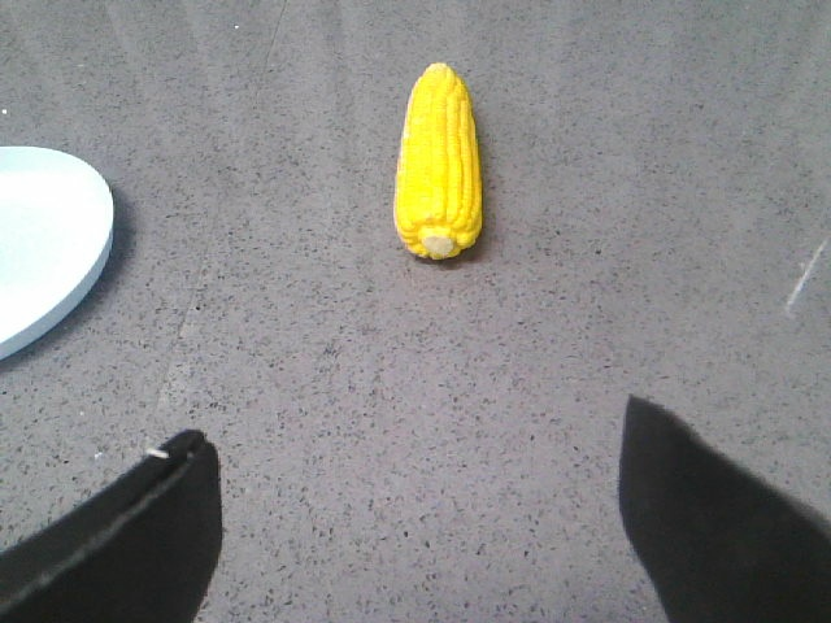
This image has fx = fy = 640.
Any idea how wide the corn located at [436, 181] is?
4.8 cm

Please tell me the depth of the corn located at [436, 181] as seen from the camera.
36.2 cm

